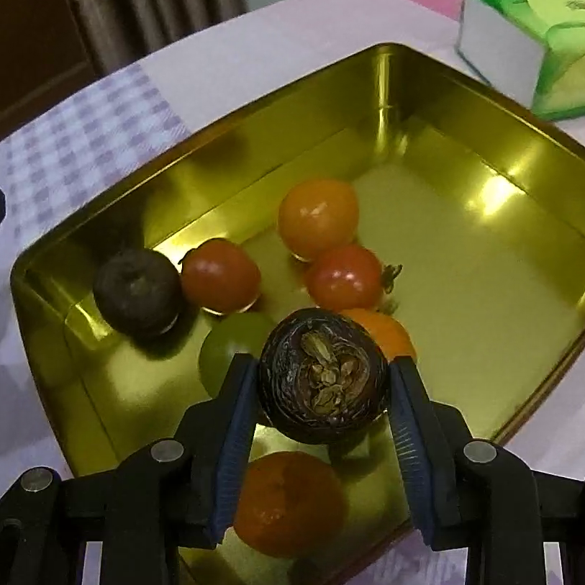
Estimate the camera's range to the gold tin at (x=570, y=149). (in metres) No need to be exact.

0.18 metres or so.

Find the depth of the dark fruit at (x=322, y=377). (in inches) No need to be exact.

Looks like 4 inches.

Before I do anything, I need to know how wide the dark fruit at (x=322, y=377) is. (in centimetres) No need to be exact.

It measures about 3 centimetres.

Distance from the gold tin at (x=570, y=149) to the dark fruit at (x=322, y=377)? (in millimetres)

~157 millimetres

